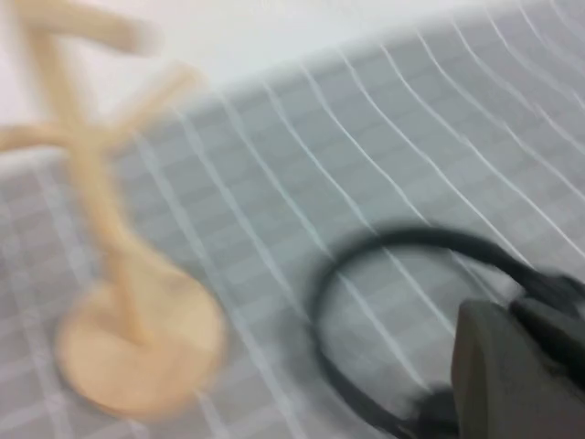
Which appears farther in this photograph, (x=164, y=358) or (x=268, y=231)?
(x=268, y=231)

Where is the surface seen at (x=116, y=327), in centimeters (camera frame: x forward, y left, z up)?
(42.3, 12.9, -7.7)

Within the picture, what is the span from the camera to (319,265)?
0.47m

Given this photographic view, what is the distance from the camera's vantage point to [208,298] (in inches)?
17.27

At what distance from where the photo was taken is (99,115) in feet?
1.89

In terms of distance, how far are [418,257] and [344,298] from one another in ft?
0.25

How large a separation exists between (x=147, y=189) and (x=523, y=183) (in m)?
0.36

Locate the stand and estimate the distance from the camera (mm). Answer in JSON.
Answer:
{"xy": [101, 211], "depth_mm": 316}

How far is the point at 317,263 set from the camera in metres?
0.47

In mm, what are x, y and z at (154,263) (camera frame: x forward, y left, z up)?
(456, 109, -31)

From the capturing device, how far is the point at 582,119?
0.59 meters

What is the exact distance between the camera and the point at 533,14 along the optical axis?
0.73 metres

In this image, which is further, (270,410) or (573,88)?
(573,88)

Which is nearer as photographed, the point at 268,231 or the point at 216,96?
the point at 268,231

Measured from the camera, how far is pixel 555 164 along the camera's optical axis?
544 mm

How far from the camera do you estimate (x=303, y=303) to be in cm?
45.0

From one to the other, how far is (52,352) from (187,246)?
0.14 meters
